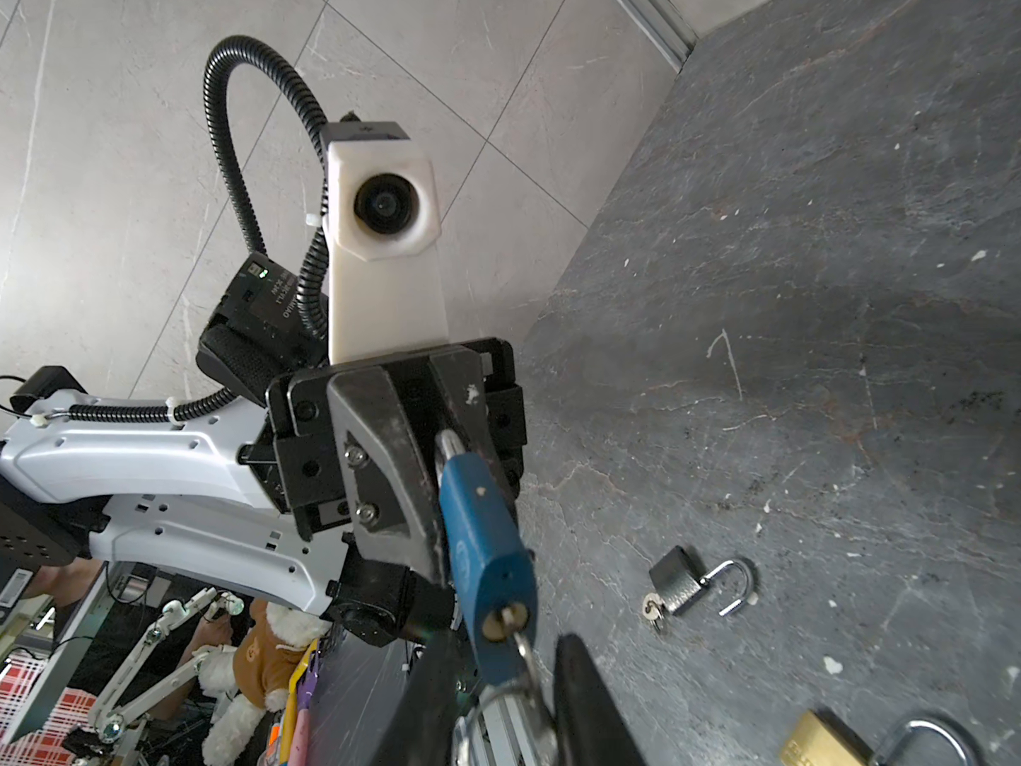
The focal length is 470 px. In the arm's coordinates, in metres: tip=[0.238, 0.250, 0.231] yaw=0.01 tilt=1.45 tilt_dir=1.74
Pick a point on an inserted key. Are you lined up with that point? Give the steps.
Inserted key: pixel (521, 644)
Where the gripper would land, going straight down: (499, 653)
Error right in the picture ≈ 0.004 m
Error up in the picture ≈ 0.001 m
Picture right, in the arm's axes = (cos(yaw), sin(yaw)) = (cos(0.01), sin(0.01)) = (1.000, 0.010)
Picture up, in the arm's axes = (-sin(yaw), cos(yaw)) = (-0.010, 1.000)
Move = error right · picture right + error up · picture up = 0.004 · (1.000, 0.010) + 0.001 · (-0.010, 1.000) = (0.004, 0.001) m
Target = tip + move = (0.238, 0.250) + (0.004, 0.001) = (0.242, 0.251) m
Length of the move = √(0.004² + 0.001²) = 0.004 m
Lined up (within 0.02 m)? 0.004 < 0.02, so yes
